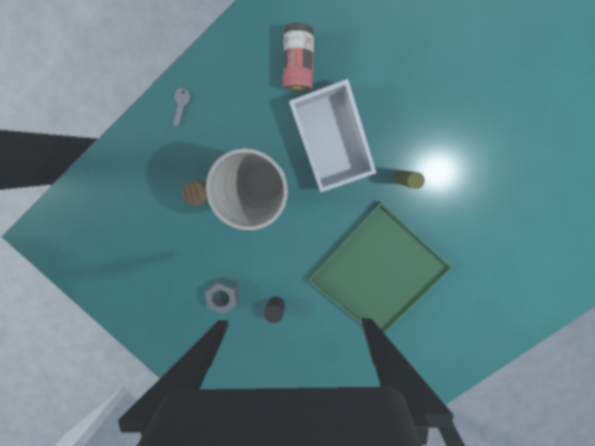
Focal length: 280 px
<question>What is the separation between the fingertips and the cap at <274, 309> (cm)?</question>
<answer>I estimate 21.3 cm.</answer>
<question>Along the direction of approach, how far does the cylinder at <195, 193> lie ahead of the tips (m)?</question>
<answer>0.189 m in the pointing direction.</answer>
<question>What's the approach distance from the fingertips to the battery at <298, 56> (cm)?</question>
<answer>18.8 cm.</answer>
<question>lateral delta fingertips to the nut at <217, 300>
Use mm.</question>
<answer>118 mm left, approximately.</answer>
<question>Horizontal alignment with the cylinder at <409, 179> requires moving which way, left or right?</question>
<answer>Right.</answer>
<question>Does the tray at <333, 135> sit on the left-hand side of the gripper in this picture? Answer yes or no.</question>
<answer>no</answer>
